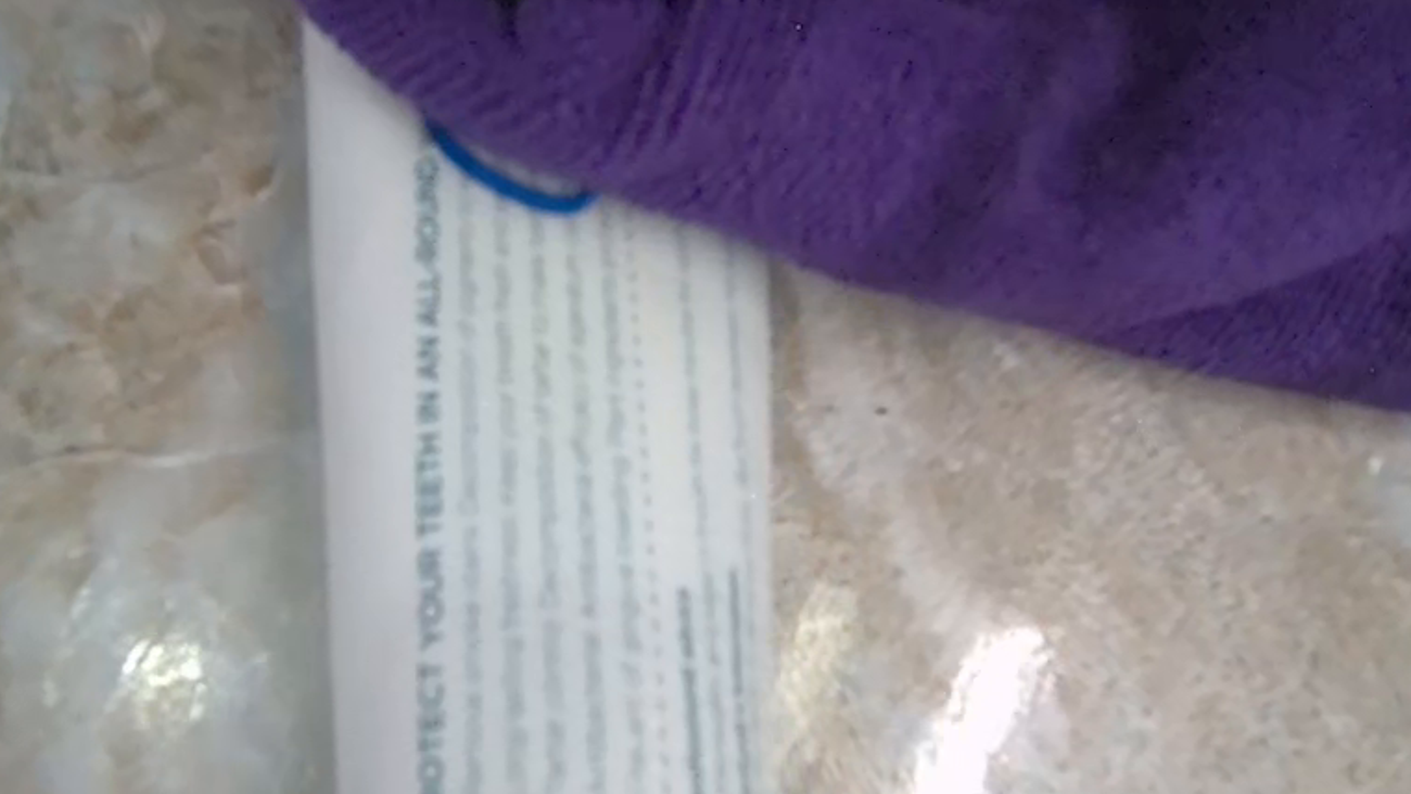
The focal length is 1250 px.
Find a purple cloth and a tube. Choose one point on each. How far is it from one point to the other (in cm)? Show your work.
Purple cloth: pixel (1104, 26), depth ≈ 11.4 cm
Tube: pixel (547, 435), depth ≈ 8.9 cm
Gap in the image plane ≈ 6.1 cm
Depth gap = 11.4 - 8.9 = 2.5 cm
Total distance = √(gap in the image plane² + depth gap²) = √(6.1² + 2.5²) = 6.6 cm
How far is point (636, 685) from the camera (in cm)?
8.4
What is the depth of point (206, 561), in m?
0.106
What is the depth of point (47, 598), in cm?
10.3
